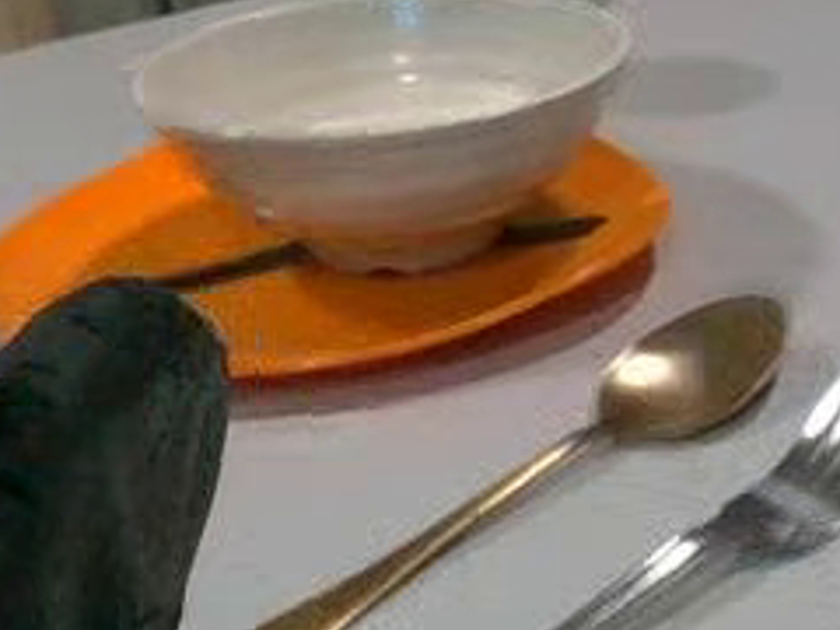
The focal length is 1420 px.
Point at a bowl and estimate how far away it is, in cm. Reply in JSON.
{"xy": [418, 131], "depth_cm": 39.7}
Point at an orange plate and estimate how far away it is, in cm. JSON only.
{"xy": [145, 218], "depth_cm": 50.9}
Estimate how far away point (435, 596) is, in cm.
32.0
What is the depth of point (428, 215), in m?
0.425
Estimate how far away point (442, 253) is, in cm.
45.3
